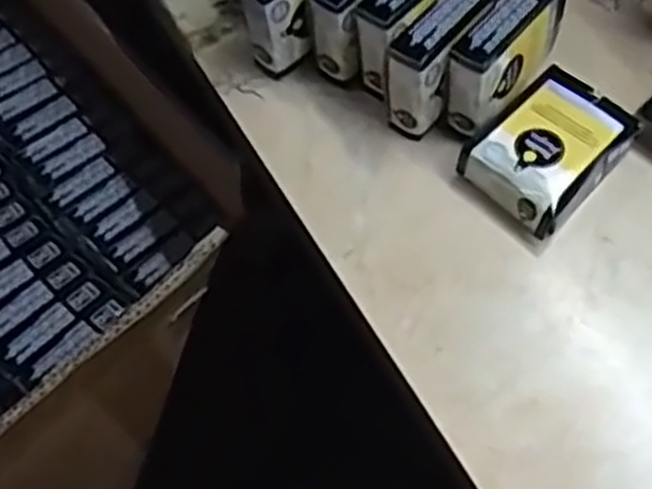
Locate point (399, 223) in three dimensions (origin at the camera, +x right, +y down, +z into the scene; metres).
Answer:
(0.035, -0.010, 0.401)

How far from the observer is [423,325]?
37.5 centimetres

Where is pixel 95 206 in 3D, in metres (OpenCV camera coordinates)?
(-0.141, -0.023, 0.543)

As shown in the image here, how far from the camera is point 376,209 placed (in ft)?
1.330

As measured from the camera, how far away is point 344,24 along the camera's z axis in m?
0.401

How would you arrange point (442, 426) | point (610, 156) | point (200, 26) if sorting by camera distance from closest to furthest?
point (442, 426), point (610, 156), point (200, 26)

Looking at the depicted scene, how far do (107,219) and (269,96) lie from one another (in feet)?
0.506

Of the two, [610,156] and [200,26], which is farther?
[200,26]

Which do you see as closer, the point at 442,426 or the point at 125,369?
the point at 442,426

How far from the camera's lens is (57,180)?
55.7cm

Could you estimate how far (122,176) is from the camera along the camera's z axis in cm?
55.6

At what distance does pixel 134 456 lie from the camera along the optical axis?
58.5cm

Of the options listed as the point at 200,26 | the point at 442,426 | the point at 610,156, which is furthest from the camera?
the point at 200,26

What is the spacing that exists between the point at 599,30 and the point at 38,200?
351mm

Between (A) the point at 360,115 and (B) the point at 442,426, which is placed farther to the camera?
(A) the point at 360,115

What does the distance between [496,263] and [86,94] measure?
0.318m

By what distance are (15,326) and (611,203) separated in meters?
0.340

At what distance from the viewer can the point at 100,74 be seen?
1.861 ft

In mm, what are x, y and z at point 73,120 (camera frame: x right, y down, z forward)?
(-162, -80, 578)

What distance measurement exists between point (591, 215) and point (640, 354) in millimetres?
73

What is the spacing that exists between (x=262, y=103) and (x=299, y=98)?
0.019 metres

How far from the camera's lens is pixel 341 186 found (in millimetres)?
410

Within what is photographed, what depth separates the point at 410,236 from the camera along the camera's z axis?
15.63 inches
